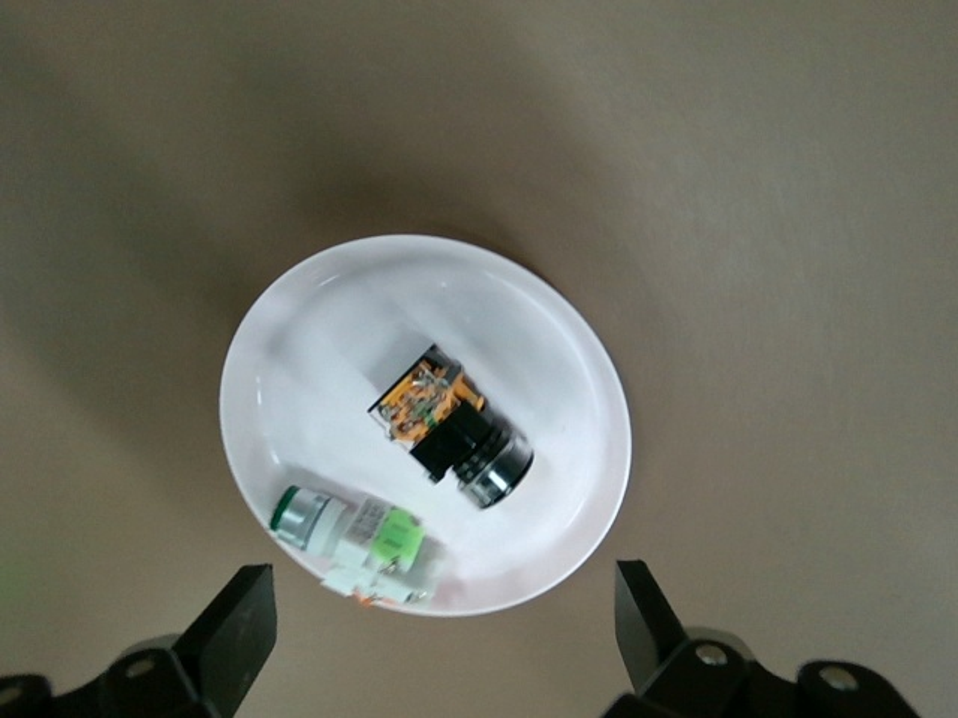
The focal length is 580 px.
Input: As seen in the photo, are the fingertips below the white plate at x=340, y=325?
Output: yes
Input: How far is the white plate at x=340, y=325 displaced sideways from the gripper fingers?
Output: 5.2 centimetres left
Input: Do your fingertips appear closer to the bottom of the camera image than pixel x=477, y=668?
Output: no
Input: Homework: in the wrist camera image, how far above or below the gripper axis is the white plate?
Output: 6.4 centimetres up
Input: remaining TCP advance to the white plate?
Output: about 10.4 centimetres
